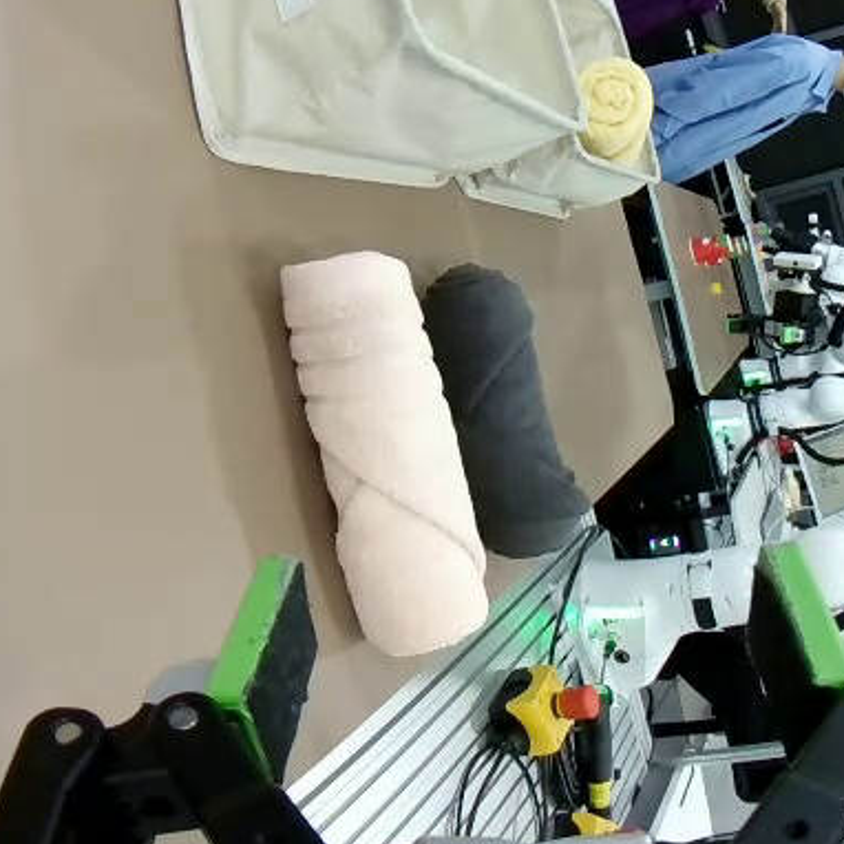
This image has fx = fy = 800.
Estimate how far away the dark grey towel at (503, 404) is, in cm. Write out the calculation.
Physical span ≈ 20.5 cm
Endpoints: (467, 266), (543, 550)
Span in pixels = √((543 − 467)² + (550 − 266)²) = 294 px
Distance = focal length × physical span ÷ span in pixels = 800 × 20.5 ÷ 294 = 55.8 cm
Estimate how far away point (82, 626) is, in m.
0.27
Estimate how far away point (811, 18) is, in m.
3.80
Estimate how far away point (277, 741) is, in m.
0.12
